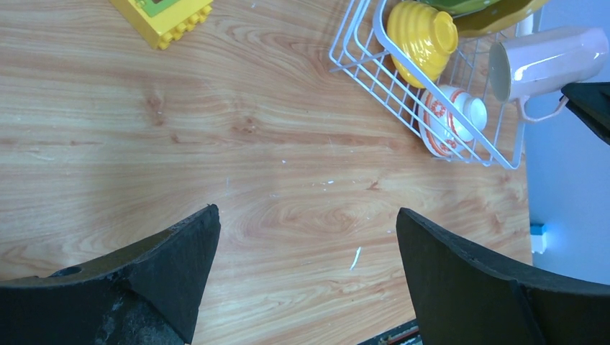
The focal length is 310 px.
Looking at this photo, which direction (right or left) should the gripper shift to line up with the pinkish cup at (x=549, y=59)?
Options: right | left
right
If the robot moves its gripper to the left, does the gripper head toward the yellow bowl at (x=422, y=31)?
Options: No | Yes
No
